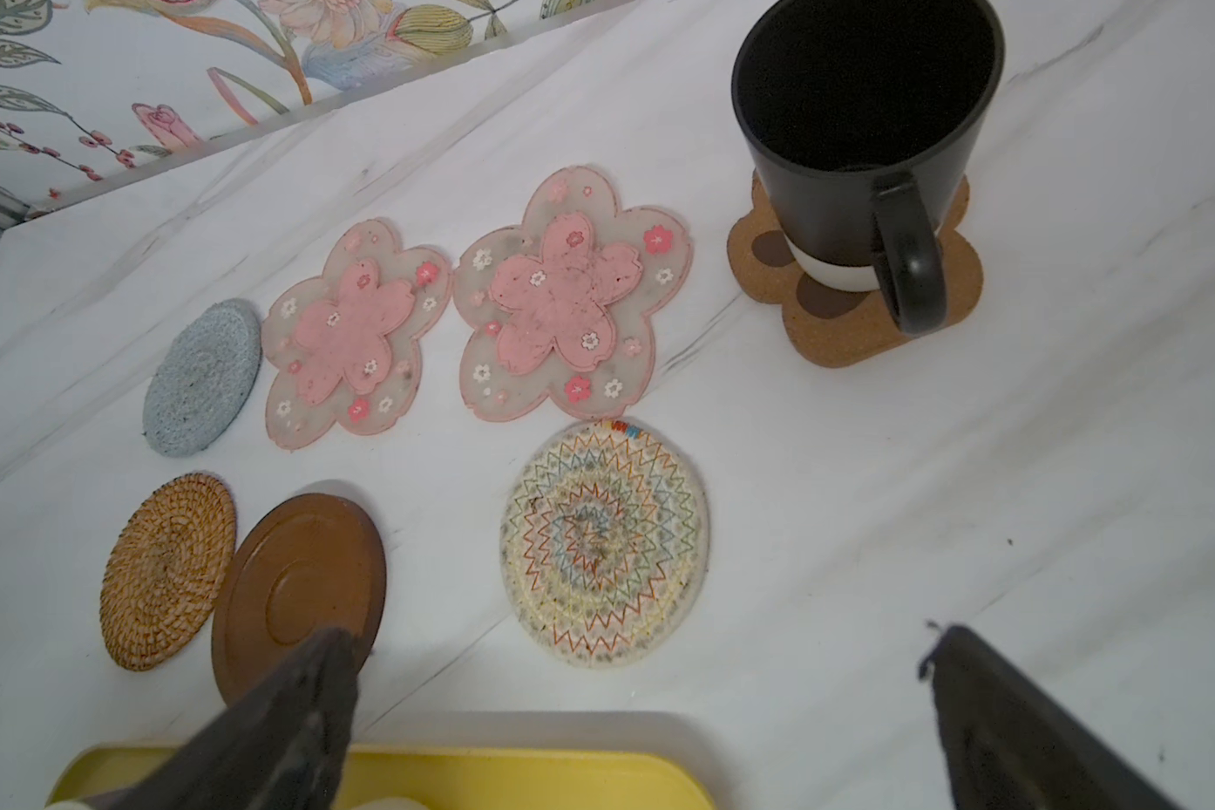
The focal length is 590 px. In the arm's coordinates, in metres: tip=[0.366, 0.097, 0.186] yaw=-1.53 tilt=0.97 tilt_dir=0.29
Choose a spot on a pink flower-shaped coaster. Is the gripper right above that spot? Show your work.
Pink flower-shaped coaster: pixel (562, 283)
Spot straight below the gripper: (774, 642)
Gap right in the image ≈ -0.102 m
Gap up in the image ≈ 0.178 m
Image right, in the arm's axes = (cos(yaw), sin(yaw)) = (cos(-1.53), sin(-1.53)) = (0.041, -0.999)
Image up, in the arm's axes = (-sin(yaw), cos(yaw)) = (0.999, 0.041)
Move = gap right × image right + gap up × image up = -0.102 × (0.041, -0.999) + 0.178 × (0.999, 0.041) = (0.174, 0.109) m
Target = tip + move = (0.366, 0.097) + (0.174, 0.109) = (0.540, 0.206) m
Distance to move = √(0.174² + 0.109²) = 0.205 m
Lined up (within 0.02 m)? 0.205 ≥ 0.02, so no
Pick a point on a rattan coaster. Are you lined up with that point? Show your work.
Rattan coaster: pixel (173, 553)
Spot straight below the gripper: (774, 642)
Gap right in the image ≈ -0.368 m
Gap up in the image ≈ 0.049 m
Image right, in the arm's axes = (cos(yaw), sin(yaw)) = (cos(-1.53), sin(-1.53)) = (0.041, -0.999)
Image up, in the arm's axes = (-sin(yaw), cos(yaw)) = (0.999, 0.041)
Move = gap right × image right + gap up × image up = -0.368 × (0.041, -0.999) + 0.049 × (0.999, 0.041) = (0.034, 0.370) m
Target = tip + move = (0.366, 0.097) + (0.034, 0.370) = (0.400, 0.467) m
Distance to move = √(0.034² + 0.370²) = 0.372 m
Lined up (within 0.02 m)? 0.372 ≥ 0.02, so no
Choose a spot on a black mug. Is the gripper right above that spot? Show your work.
Black mug: pixel (870, 62)
Spot straight below the gripper: (774, 642)
Gap right in the image ≈ 0.073 m
Gap up in the image ≈ 0.200 m
Image right, in the arm's axes = (cos(yaw), sin(yaw)) = (cos(-1.53), sin(-1.53)) = (0.041, -0.999)
Image up, in the arm's axes = (-sin(yaw), cos(yaw)) = (0.999, 0.041)
Move = gap right × image right + gap up × image up = 0.073 × (0.041, -0.999) + 0.200 × (0.999, 0.041) = (0.203, -0.065) m
Target = tip + move = (0.366, 0.097) + (0.203, -0.065) = (0.569, 0.032) m
Distance to move = √(0.203² + (-0.065)²) = 0.213 m
Lined up (within 0.02 m)? 0.213 ≥ 0.02, so no
